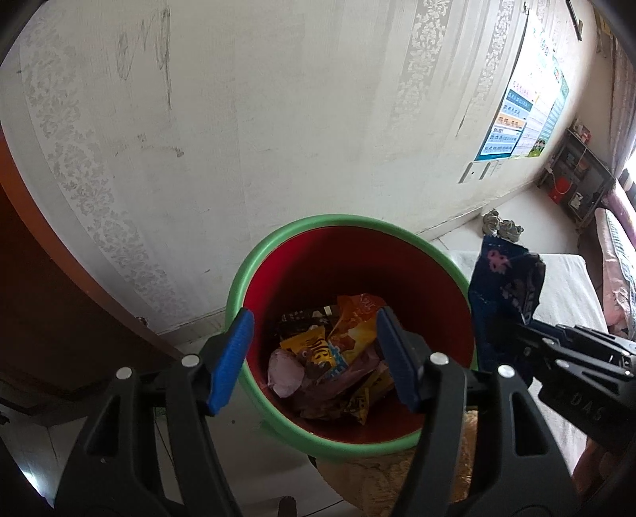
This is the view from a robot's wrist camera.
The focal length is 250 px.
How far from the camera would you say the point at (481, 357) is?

Looks like 11.7 centimeters.

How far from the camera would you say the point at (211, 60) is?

Looks like 18.4 centimeters.

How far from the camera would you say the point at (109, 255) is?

Looks like 28.8 centimeters.

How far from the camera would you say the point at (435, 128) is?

Looks like 43.5 centimeters.

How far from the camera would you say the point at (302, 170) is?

Looks like 37.5 centimeters.

